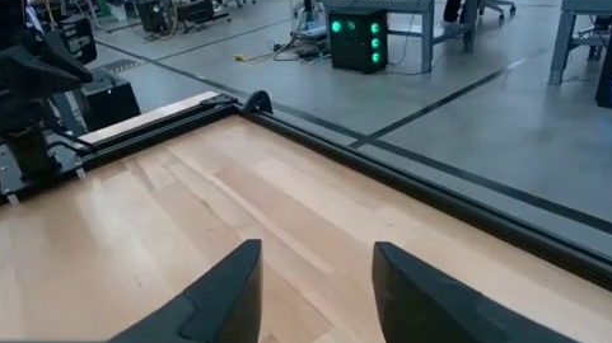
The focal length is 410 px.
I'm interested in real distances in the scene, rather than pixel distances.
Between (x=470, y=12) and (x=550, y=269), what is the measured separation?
4.27 meters

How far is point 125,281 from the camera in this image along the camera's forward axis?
1.449 feet

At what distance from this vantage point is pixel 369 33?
12.214 feet

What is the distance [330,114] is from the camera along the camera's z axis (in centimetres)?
316.9

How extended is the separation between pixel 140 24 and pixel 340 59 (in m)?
3.23

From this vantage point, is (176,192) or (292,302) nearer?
(292,302)

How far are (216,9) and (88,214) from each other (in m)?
5.90

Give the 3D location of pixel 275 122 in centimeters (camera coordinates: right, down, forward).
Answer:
(-5.7, -8.9, 75.9)

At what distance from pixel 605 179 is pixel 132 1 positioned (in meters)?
5.47

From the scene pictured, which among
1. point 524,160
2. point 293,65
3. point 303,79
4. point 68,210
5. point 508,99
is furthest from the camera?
point 293,65

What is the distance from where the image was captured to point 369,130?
9.362 feet

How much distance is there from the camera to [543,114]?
2.72 m

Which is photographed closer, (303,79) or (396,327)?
(396,327)

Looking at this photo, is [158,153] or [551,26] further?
[551,26]

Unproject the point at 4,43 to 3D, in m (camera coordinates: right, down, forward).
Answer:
(-0.334, -0.142, 0.441)

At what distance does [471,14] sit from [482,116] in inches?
69.93

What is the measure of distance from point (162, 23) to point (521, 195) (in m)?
4.91

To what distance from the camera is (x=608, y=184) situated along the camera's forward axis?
198.1 centimetres

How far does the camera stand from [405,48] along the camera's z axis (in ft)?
14.41

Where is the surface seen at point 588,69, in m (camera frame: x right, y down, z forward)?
(2.144, -0.774, 3.268)

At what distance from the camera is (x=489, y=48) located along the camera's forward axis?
13.174 ft

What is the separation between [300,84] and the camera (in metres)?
3.90

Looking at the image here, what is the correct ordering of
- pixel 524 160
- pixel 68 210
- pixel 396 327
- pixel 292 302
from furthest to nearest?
pixel 524 160
pixel 68 210
pixel 292 302
pixel 396 327
